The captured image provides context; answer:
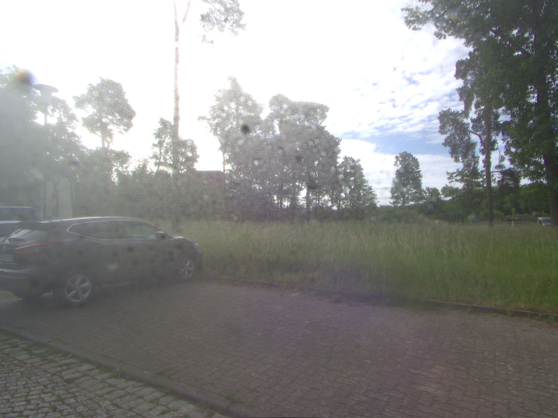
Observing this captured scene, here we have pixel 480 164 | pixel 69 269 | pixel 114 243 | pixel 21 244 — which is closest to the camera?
pixel 21 244

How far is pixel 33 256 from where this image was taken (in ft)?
18.7

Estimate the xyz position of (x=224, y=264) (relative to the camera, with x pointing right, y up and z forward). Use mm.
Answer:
(-1455, -1426, 9132)

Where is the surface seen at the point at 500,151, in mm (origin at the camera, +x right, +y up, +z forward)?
(25197, 6278, 38696)

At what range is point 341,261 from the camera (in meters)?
9.10

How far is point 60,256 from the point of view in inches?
233

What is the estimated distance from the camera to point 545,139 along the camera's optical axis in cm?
2292

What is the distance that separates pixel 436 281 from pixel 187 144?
67.6 m

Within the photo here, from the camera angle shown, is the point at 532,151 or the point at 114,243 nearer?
the point at 114,243

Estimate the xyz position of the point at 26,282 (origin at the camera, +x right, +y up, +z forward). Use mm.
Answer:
(-4118, -1156, 5632)

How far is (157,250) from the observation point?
7.67 meters

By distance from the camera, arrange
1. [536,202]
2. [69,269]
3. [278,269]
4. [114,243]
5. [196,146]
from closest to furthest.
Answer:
[69,269] → [114,243] → [278,269] → [536,202] → [196,146]

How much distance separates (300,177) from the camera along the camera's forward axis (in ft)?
196

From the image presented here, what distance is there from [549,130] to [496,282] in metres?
21.3

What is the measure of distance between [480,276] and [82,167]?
247ft

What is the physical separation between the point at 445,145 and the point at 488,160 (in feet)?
18.8

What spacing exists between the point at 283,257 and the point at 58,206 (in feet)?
249

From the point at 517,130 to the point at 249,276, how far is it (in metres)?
23.3

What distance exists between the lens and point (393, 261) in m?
7.48

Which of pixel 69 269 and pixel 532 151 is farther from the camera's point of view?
pixel 532 151

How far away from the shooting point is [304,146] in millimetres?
49449

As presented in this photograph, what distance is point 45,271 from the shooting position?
227 inches

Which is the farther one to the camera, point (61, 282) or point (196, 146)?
point (196, 146)
